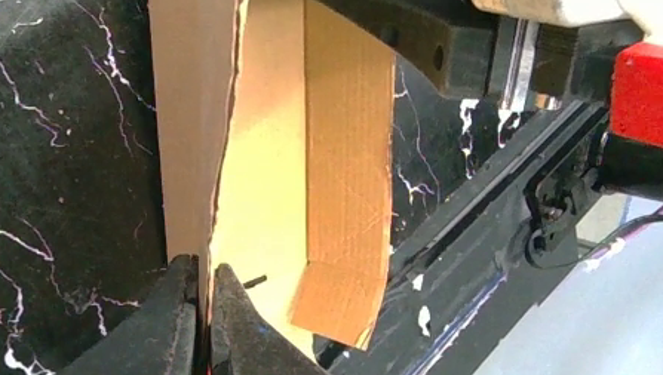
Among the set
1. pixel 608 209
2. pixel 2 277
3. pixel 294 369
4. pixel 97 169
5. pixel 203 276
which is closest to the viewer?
pixel 294 369

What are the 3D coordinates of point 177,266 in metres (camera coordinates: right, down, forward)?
(-0.033, 0.017, 0.132)

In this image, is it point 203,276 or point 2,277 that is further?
point 2,277

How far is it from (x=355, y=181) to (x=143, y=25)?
13.5cm

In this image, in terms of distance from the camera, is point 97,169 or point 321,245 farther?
point 321,245

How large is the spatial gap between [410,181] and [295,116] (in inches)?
4.59

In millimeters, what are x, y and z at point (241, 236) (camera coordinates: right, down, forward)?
(-46, 25, 321)

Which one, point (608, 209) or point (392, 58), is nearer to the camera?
point (392, 58)

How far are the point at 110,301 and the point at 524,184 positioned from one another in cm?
34.4

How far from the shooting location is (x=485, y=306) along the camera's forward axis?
51.5 cm

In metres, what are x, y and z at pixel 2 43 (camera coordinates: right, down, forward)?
(-0.126, -0.056, 0.229)

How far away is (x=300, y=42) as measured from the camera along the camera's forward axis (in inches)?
12.60

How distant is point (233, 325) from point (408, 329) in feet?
1.232

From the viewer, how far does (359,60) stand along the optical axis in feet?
1.045

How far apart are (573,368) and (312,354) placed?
360 millimetres

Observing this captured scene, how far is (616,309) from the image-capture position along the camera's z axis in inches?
27.10

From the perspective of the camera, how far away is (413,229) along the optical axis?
43.5 cm

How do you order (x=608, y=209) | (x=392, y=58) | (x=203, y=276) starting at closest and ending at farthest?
(x=203, y=276) < (x=392, y=58) < (x=608, y=209)

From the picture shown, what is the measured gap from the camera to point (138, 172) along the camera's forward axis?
284 millimetres

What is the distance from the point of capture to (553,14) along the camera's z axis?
0.553ft

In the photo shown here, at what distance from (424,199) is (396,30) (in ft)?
0.728

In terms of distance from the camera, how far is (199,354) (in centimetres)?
10.0

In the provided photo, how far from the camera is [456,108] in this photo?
438mm
